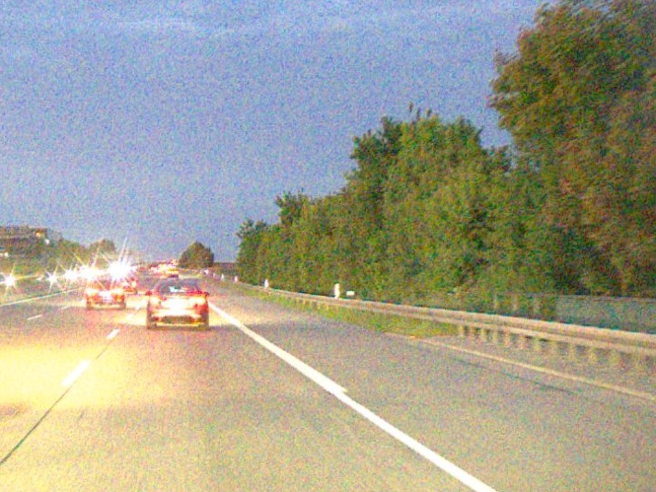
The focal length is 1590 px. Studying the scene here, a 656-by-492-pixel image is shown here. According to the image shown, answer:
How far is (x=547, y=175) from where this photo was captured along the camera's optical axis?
44040 millimetres

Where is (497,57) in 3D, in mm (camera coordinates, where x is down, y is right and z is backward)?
(-4820, 4530, -43284)

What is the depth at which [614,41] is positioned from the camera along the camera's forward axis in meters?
39.7

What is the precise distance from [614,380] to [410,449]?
8859 mm

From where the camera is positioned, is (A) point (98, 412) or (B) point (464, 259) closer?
(A) point (98, 412)

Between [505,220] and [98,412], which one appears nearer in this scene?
[98,412]

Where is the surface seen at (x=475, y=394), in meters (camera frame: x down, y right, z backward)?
(1.89, 1.97, -21.41)

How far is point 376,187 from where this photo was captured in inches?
2996

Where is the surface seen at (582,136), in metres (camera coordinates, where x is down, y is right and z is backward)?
(-2.62, 6.39, -40.81)

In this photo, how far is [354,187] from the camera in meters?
80.1

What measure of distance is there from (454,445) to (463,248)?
137ft

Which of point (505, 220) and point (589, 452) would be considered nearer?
point (589, 452)

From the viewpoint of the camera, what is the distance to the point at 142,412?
18223mm

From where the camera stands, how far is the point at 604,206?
38.3 meters

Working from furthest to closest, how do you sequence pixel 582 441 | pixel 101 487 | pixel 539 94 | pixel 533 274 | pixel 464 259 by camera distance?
pixel 464 259 > pixel 533 274 > pixel 539 94 > pixel 582 441 > pixel 101 487

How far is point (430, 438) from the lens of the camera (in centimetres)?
1558

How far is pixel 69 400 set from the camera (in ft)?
64.6

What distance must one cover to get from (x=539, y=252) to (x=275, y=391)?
2393 centimetres

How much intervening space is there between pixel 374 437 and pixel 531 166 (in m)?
32.7

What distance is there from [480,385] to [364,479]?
11.5m

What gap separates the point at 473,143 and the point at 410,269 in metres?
5.63

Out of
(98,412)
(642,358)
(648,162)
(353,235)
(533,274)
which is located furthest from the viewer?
(353,235)

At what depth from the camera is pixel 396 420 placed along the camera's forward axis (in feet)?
56.9
